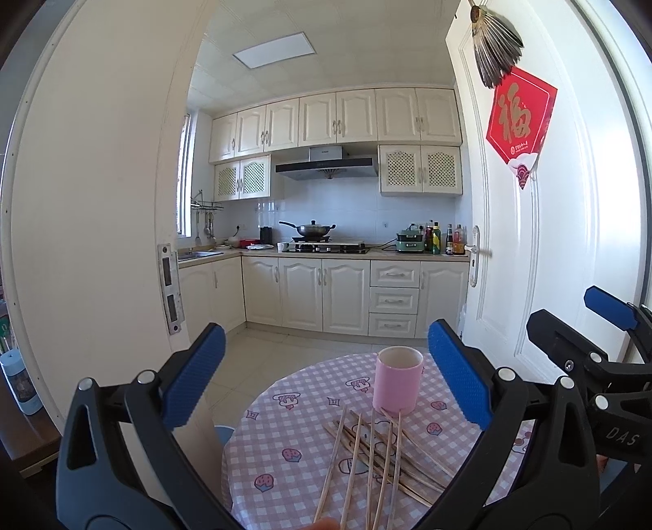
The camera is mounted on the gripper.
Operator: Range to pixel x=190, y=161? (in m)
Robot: 2.230 m
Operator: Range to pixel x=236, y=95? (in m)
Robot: 2.018 m
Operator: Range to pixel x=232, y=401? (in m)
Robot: 1.230 m
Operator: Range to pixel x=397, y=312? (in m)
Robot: 1.960 m
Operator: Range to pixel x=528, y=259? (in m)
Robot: 0.534 m
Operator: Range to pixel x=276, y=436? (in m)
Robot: 0.312 m
